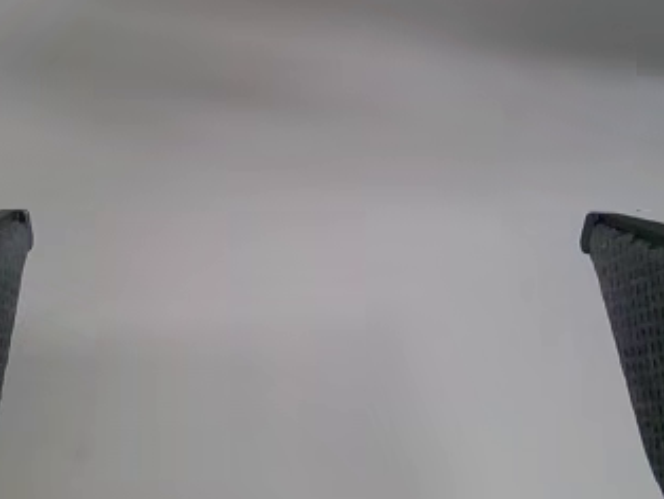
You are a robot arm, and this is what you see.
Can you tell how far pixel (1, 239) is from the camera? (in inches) Approx. 3.5 in.
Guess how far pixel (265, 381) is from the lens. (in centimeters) Approx. 16.2 cm.
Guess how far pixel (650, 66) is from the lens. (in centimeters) Approx. 23.5 cm.
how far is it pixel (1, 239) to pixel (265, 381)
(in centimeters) Approx. 8.1 cm.
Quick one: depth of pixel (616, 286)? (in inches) Approx. 4.0 in.
